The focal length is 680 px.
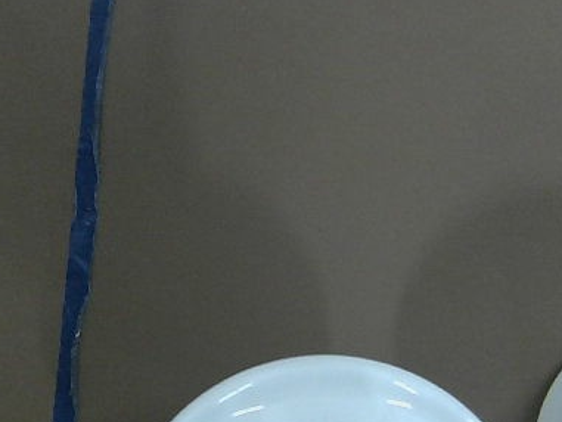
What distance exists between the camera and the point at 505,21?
260 millimetres

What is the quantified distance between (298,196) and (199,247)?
4.3 cm

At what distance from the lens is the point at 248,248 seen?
0.864ft

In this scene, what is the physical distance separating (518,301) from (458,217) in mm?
41

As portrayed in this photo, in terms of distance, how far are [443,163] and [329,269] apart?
0.195 ft

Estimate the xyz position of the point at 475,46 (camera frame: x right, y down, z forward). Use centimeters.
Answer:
(7.3, -6.2, 26.1)

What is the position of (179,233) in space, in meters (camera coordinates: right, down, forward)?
(-0.039, 0.009, 0.263)

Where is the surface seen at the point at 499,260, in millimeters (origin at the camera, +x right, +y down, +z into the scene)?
(84, 19, 264)

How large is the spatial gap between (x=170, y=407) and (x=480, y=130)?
0.527ft

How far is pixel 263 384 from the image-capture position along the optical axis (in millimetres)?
172

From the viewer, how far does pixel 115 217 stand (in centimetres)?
26.3

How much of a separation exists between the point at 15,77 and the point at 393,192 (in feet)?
0.49

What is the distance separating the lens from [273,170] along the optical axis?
0.861 ft

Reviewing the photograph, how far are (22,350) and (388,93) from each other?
0.565 ft

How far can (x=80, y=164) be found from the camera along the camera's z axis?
26.2 centimetres

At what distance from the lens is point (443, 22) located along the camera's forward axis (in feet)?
0.85

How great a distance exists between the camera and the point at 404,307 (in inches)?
10.41

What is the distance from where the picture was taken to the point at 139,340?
264mm
